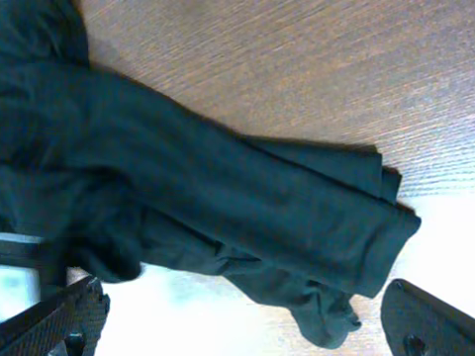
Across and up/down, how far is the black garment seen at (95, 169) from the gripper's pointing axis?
left by 6.9 inches, then down by 3.0 inches

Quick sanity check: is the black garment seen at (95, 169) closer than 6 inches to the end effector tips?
no

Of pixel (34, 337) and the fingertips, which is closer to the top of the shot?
the fingertips

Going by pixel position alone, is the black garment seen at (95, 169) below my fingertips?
no

